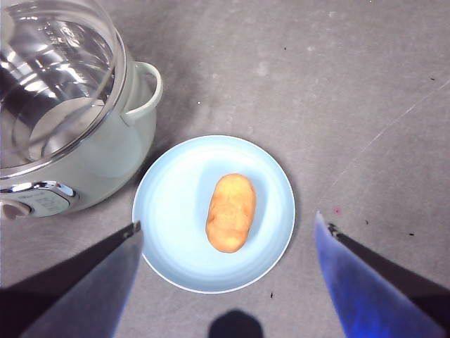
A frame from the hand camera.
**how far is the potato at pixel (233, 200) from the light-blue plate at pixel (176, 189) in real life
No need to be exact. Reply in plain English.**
I get 0.10 meters.

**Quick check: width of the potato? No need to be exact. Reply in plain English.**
roughly 0.05 meters

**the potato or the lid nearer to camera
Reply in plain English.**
Pretty sure it's the potato.

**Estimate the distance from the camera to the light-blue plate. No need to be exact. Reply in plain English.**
0.42 meters, roughly.

